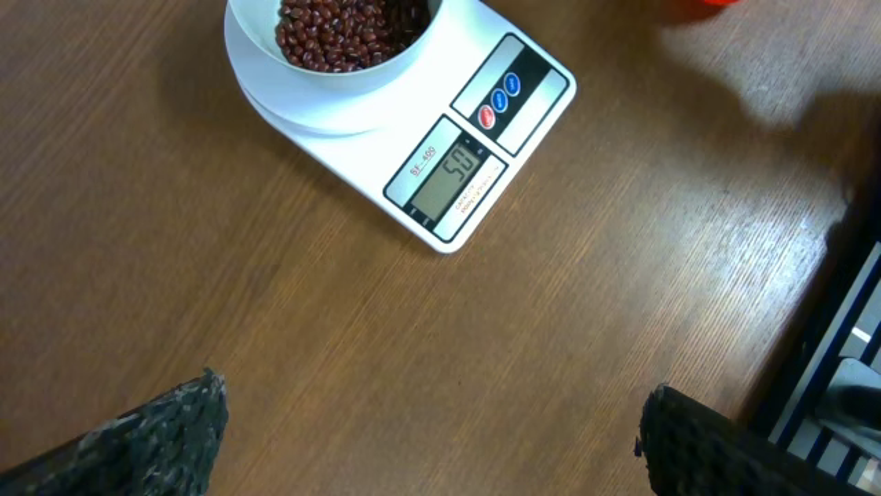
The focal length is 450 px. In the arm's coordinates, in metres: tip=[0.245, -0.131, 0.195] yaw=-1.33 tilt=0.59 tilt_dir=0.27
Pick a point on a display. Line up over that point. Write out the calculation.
Display: pixel (457, 167)
Spot straight below the gripper: (445, 340)
Error right in the picture ~ 0.007 m
Error up in the picture ~ 0.114 m
Picture right, in the arm's axes = (cos(yaw), sin(yaw)) = (cos(-1.33), sin(-1.33)) = (0.238, -0.971)
Picture up, in the arm's axes = (-sin(yaw), cos(yaw)) = (0.971, 0.238)
Move = error right * picture right + error up * picture up = 0.007 * (0.238, -0.971) + 0.114 * (0.971, 0.238) = (0.112, 0.020) m
Target = tip + move = (0.245, -0.131) + (0.112, 0.020) = (0.357, -0.111) m
Distance to move = sqrt(0.112**2 + 0.020**2) = 0.114 m
Already lined up (within 0.02 m)? 0.114 >= 0.02, so no
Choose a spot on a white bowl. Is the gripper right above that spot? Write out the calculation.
White bowl: pixel (375, 80)
Spot straight below the gripper: (445, 340)
Error right in the picture ~ -0.041 m
Error up in the picture ~ 0.149 m
Picture right, in the arm's axes = (cos(yaw), sin(yaw)) = (cos(-1.33), sin(-1.33)) = (0.238, -0.971)
Picture up, in the arm's axes = (-sin(yaw), cos(yaw)) = (0.971, 0.238)
Move = error right * picture right + error up * picture up = -0.041 * (0.238, -0.971) + 0.149 * (0.971, 0.238) = (0.135, 0.075) m
Target = tip + move = (0.245, -0.131) + (0.135, 0.075) = (0.380, -0.056) m
Distance to move = sqrt(0.135**2 + 0.075**2) = 0.154 m
Lined up (within 0.02 m)? 0.154 >= 0.02, so no
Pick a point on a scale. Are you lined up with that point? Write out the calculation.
Scale: pixel (427, 139)
Spot straight below the gripper: (445, 340)
Error right in the picture ~ -0.012 m
Error up in the picture ~ 0.130 m
Picture right, in the arm's axes = (cos(yaw), sin(yaw)) = (cos(-1.33), sin(-1.33)) = (0.238, -0.971)
Picture up, in the arm's axes = (-sin(yaw), cos(yaw)) = (0.971, 0.238)
Move = error right * picture right + error up * picture up = -0.012 * (0.238, -0.971) + 0.130 * (0.971, 0.238) = (0.123, 0.043) m
Target = tip + move = (0.245, -0.131) + (0.123, 0.043) = (0.368, -0.088) m
Distance to move = sqrt(0.123**2 + 0.043**2) = 0.130 m
Lined up (within 0.02 m)? 0.130 >= 0.02, so no
